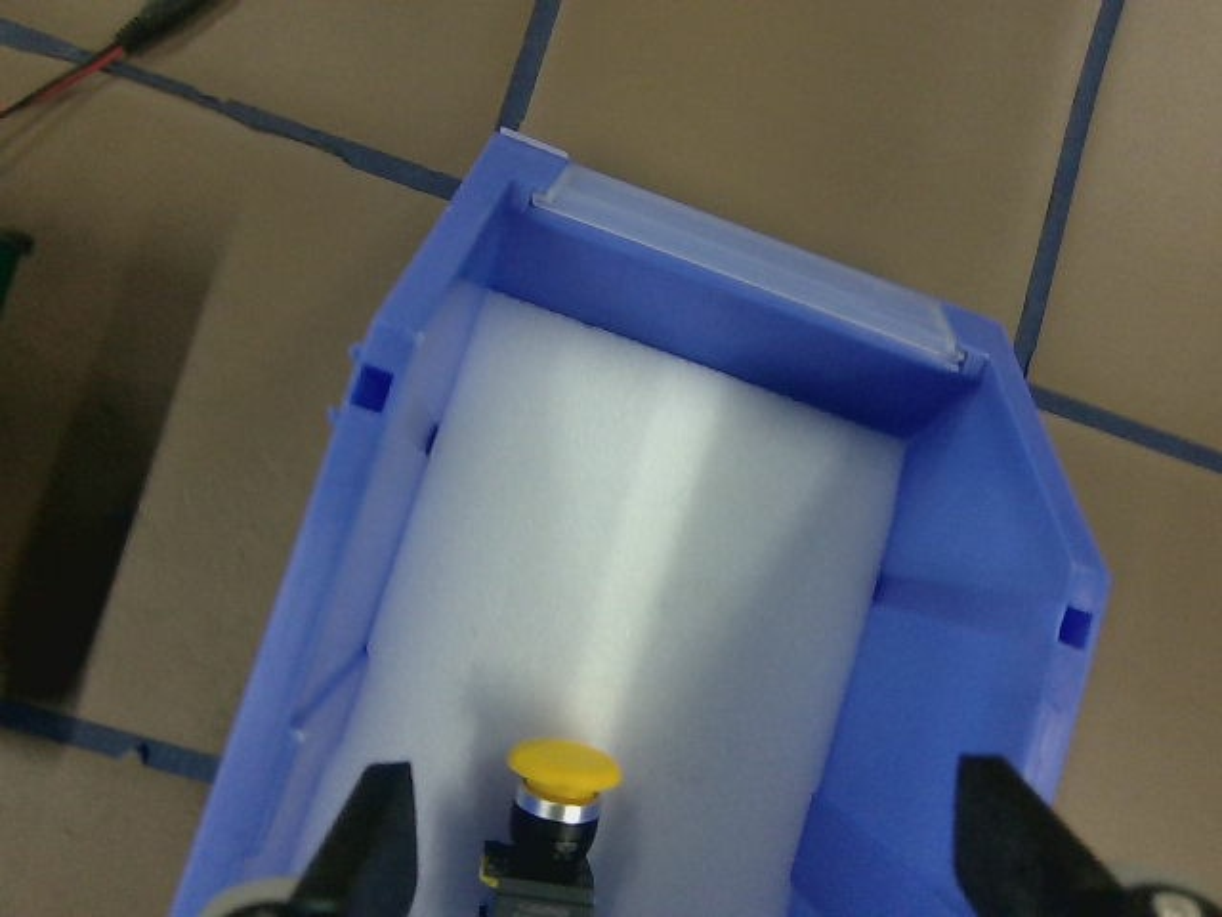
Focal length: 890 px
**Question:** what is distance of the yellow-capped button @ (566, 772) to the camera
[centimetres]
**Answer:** Roughly 28.9 cm.

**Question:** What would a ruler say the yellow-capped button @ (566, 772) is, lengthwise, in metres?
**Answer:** Roughly 0.036 m.

